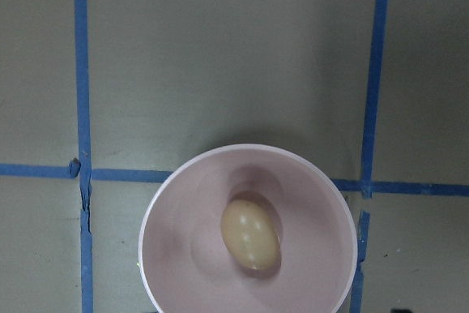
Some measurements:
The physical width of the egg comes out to 0.039 meters.
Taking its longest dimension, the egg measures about 0.057 meters.
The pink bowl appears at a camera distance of 0.300 meters.
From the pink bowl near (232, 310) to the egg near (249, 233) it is 0.069 meters.
